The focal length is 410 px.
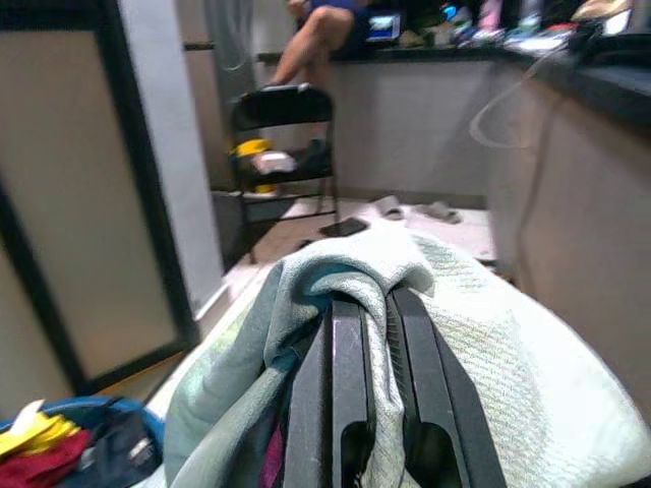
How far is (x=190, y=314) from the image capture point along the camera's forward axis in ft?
4.441

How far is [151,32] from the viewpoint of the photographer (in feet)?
3.514

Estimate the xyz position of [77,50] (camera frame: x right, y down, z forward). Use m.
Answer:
(-0.562, -0.431, 0.938)

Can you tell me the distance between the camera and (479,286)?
12.4cm

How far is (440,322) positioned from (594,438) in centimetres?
4.7

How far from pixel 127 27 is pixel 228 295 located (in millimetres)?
934

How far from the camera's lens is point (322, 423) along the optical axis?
2.66 inches

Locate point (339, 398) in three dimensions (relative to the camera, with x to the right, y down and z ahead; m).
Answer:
(0.003, 0.027, 0.070)

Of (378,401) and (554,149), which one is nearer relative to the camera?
(378,401)

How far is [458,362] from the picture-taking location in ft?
0.256

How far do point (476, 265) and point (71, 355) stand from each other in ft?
4.184

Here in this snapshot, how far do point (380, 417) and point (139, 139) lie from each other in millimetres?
1159

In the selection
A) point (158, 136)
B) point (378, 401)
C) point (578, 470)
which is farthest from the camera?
point (158, 136)

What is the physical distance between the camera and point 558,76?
3.069 ft

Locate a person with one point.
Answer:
[326, 35]

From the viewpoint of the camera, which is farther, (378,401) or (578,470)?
(578,470)

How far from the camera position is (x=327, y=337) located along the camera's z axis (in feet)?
0.271

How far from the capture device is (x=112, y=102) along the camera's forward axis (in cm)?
101.8
